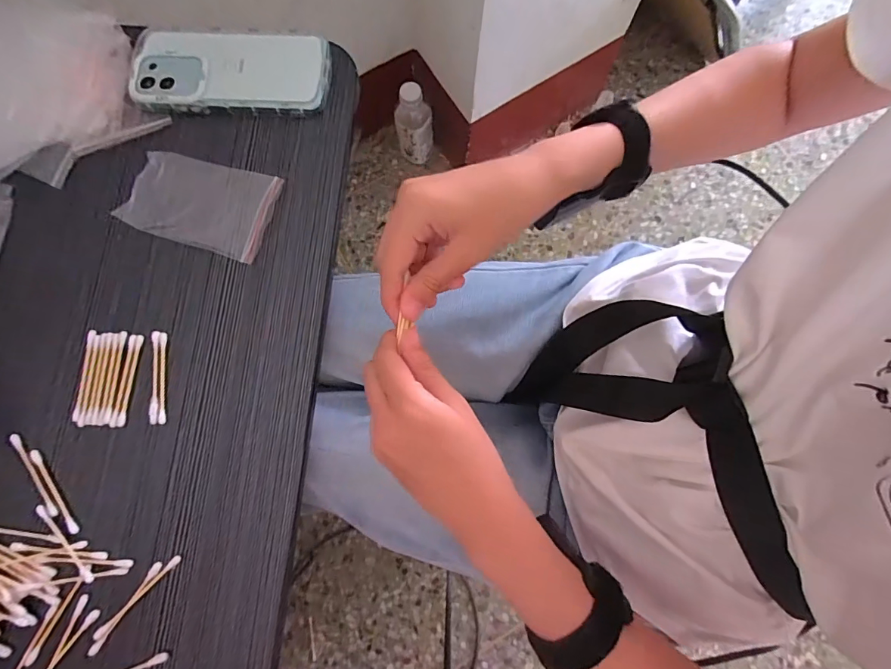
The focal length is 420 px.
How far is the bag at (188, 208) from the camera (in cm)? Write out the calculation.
Edge pixels: (135, 180), (269, 222)
Actual span across the line of sight ≈ 11.7 cm
Apparent span = √((269 − 135)² + (222 − 180)²) = 140 px
Distance from the camera = focal length × actual span ÷ apparent span = 420 × 11.7 ÷ 140 = 35.1 cm
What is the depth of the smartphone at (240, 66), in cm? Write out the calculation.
Edge pixels: (130, 69), (330, 76)
Actual span across the line of sight ≈ 17.6 cm
Apparent span = √((330 − 130)² + (76 − 69)²) = 200 px
Distance from the camera = focal length × actual span ÷ apparent span = 420 × 17.6 ÷ 200 = 37.0 cm
